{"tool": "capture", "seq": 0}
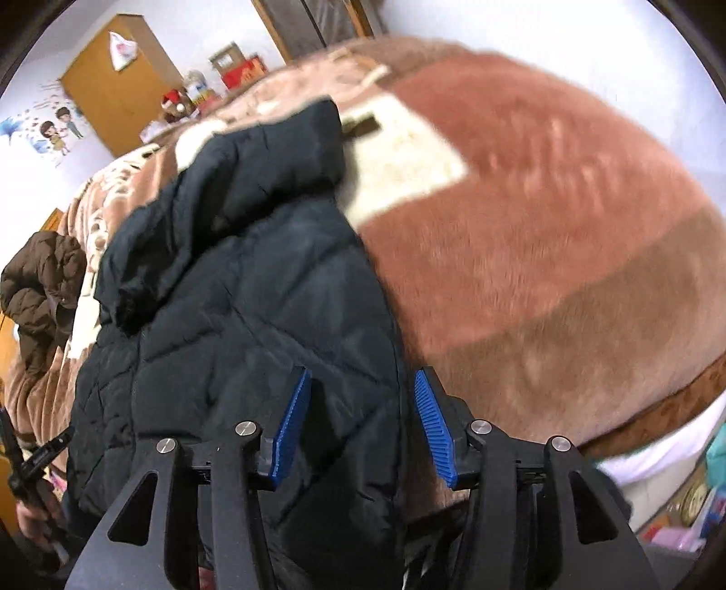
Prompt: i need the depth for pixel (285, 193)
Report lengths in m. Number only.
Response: 0.250

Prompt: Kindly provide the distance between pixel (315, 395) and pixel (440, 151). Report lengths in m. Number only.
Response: 0.243

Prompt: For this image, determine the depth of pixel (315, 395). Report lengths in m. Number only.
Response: 0.116

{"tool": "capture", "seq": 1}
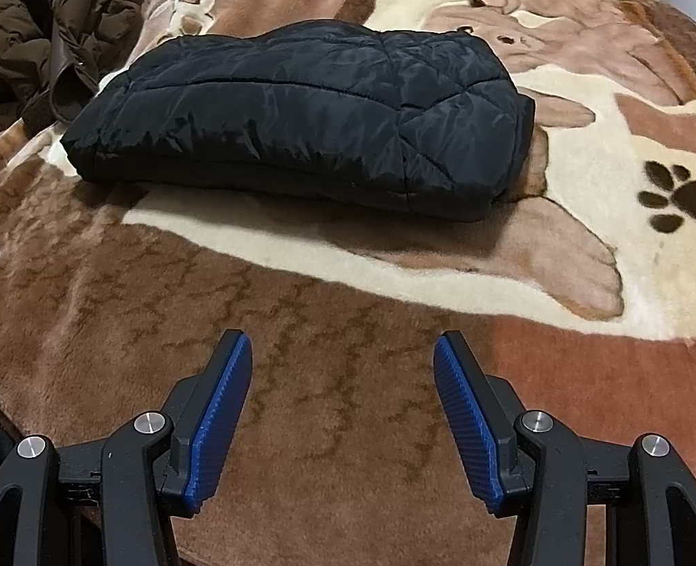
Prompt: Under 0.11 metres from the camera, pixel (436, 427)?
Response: No.

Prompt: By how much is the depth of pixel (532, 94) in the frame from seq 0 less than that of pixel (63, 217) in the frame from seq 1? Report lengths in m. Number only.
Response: 0.222

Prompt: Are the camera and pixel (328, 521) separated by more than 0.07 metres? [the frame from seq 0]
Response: Yes.

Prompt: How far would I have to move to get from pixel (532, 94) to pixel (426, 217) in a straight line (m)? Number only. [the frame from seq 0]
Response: 0.215

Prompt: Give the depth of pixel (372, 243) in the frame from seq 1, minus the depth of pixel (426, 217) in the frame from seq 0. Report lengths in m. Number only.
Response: 0.162

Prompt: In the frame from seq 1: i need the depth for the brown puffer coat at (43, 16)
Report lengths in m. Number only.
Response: 0.532

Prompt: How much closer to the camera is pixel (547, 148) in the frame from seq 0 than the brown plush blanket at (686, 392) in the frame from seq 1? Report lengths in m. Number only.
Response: 0.072

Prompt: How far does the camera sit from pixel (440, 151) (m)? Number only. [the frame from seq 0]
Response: 0.236

